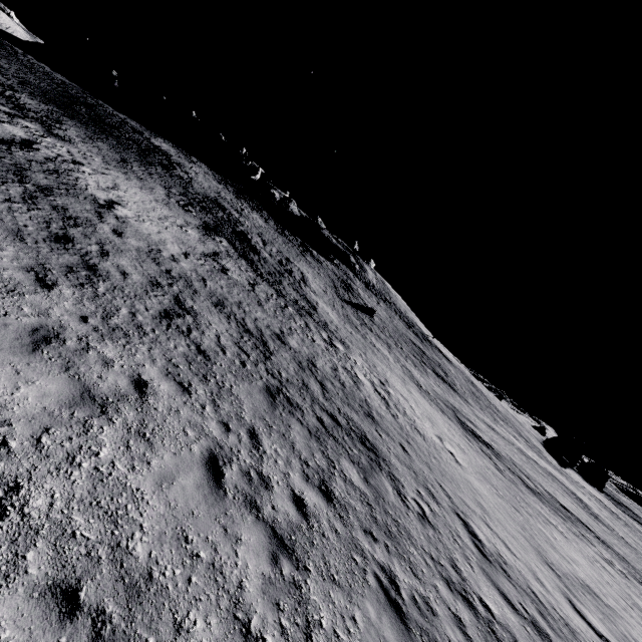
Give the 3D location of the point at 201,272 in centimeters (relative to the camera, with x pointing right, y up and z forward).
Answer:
(-620, 251, 1659)

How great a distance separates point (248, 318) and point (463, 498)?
39.5 feet

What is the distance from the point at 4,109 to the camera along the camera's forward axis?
18188 mm

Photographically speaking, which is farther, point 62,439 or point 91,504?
point 62,439

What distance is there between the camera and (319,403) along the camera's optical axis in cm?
1190

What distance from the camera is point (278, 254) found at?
3575 centimetres

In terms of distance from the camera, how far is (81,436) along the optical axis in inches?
190

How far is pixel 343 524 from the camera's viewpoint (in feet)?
22.8

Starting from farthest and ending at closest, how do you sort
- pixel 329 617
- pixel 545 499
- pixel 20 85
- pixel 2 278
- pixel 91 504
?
1. pixel 20 85
2. pixel 545 499
3. pixel 2 278
4. pixel 329 617
5. pixel 91 504

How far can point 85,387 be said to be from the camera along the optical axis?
5.70m

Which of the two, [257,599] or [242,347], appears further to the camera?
[242,347]

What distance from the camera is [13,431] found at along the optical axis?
4.27m

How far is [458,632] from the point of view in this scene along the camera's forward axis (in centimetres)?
635

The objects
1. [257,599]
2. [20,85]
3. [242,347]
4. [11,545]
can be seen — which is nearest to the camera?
[11,545]

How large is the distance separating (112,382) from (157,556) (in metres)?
3.42

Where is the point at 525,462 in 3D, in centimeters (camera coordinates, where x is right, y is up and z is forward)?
(2053, -1427, 3228)

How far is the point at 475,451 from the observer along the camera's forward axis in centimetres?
2266

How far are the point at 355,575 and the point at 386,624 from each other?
0.81m

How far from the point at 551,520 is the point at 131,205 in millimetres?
31493

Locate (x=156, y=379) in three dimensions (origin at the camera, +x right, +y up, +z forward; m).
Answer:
(-3.67, -1.31, 7.18)

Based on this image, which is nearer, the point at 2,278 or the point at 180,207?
the point at 2,278

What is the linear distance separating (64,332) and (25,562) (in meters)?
4.59

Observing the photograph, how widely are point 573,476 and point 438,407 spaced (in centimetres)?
4860
